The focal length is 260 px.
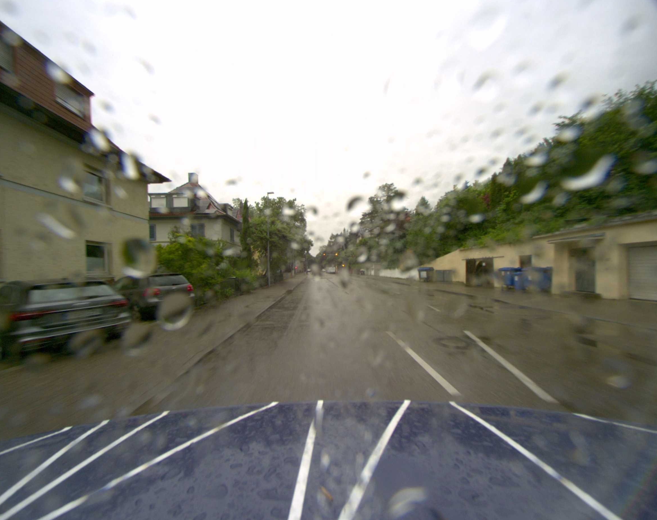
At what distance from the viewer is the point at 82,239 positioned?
30.1 feet

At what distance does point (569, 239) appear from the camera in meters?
12.2

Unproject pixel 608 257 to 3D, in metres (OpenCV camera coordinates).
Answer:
(11.24, -0.08, 10.73)

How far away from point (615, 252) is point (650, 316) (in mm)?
2530

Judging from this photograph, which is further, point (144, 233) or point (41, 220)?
point (144, 233)

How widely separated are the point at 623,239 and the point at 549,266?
384 cm

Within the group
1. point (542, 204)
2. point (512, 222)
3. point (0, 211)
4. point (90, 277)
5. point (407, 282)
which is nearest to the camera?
point (0, 211)

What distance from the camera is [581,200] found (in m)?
13.5

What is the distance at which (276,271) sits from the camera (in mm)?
30982

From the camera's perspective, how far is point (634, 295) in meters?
10.2

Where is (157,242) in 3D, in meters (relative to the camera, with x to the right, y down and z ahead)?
(-15.32, -1.56, 22.57)

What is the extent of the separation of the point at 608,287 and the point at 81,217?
20534 millimetres

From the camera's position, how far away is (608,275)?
10.7m

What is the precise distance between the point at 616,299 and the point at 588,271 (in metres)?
2.33

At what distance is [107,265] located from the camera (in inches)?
408

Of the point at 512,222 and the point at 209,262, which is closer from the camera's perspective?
the point at 209,262

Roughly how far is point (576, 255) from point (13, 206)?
21.1 m

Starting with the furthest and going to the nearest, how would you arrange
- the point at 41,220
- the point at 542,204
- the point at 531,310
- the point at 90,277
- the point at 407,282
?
1. the point at 407,282
2. the point at 542,204
3. the point at 531,310
4. the point at 90,277
5. the point at 41,220

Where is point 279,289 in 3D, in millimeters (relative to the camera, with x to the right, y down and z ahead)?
(-4075, 2480, 20814)

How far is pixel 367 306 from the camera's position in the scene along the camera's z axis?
12.0 m

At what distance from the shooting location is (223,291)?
12.5 meters

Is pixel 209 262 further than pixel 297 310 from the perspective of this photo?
Yes

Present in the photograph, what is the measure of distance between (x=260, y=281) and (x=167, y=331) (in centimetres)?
1361
